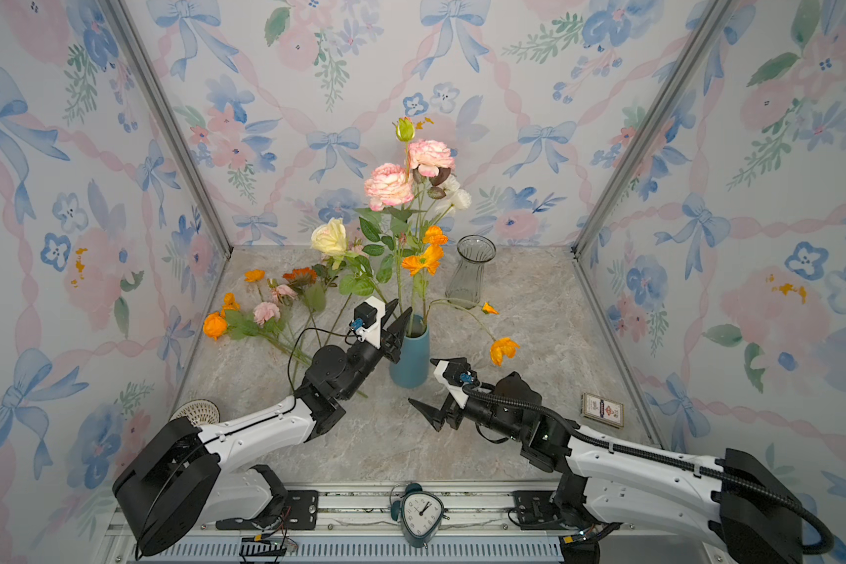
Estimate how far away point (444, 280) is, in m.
1.154
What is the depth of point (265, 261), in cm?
120.0
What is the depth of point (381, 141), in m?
0.986
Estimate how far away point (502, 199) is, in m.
1.131
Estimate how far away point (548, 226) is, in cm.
120.3
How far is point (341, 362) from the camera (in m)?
0.577
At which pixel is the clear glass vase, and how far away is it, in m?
(464, 288), 1.114 m
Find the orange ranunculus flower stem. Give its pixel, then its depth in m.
(229, 319), 1.010 m
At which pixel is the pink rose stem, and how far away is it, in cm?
(262, 312), 99.6 cm
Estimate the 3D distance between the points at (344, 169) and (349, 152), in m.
0.053
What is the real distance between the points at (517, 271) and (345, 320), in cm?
57.1
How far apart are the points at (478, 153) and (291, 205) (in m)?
0.568
